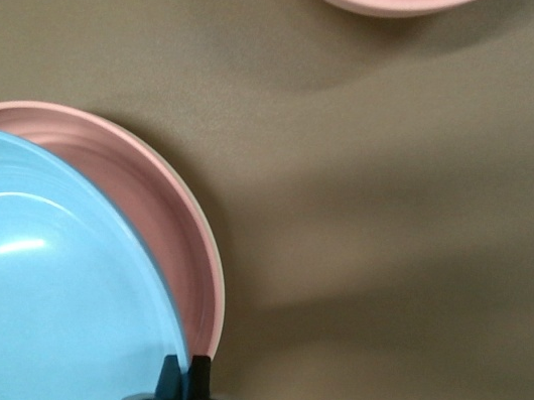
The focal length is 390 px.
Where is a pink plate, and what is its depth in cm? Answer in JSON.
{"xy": [162, 217], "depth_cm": 19.8}
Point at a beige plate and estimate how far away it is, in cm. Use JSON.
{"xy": [208, 237], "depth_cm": 19.7}
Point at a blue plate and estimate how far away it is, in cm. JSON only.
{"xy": [20, 296], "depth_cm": 17.6}
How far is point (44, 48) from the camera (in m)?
0.22
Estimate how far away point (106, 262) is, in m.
0.16
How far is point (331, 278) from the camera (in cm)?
21.8
